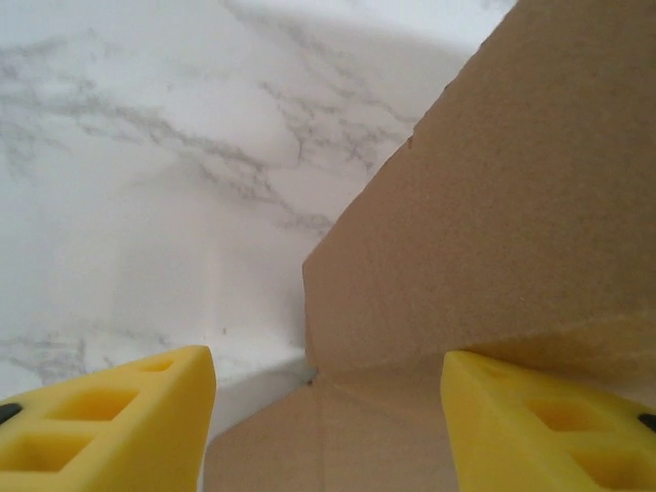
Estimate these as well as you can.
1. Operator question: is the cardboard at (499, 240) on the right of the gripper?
Yes.
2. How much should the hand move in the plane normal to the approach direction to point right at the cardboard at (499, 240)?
3.5 cm to the right, then 3.2 cm up.
